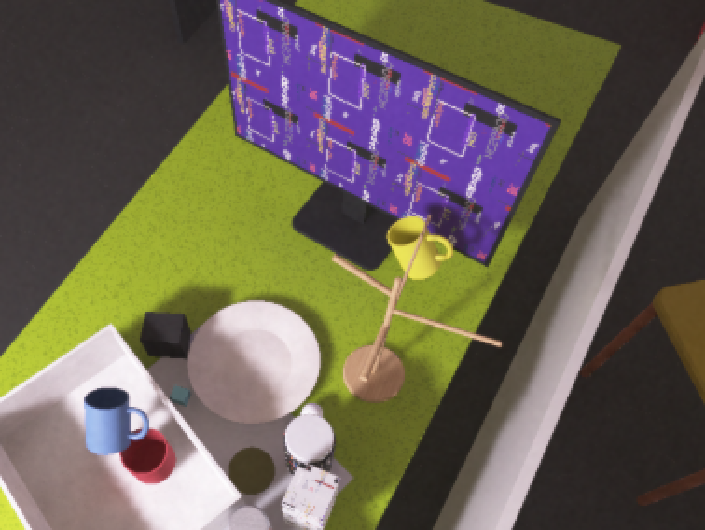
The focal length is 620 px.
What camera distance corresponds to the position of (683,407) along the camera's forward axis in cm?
189.8

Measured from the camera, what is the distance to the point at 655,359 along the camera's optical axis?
1974 millimetres

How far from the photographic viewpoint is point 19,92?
2.41m

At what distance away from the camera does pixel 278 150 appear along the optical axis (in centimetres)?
132.5

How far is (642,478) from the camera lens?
5.829 ft

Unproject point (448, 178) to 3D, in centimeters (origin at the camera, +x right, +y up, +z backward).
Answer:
(15.6, 14.3, -111.4)

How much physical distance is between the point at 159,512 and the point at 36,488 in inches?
9.24

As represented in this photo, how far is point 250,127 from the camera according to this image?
4.333ft

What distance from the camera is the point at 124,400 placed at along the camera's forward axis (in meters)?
1.00

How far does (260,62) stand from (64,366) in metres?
0.66

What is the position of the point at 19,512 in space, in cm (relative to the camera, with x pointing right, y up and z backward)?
(-53.3, -39.4, -90.0)

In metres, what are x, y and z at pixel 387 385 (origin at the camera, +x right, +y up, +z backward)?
(0.061, -0.229, -1.178)

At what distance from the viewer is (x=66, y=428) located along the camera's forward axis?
1.09 metres

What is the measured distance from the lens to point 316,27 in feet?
3.36
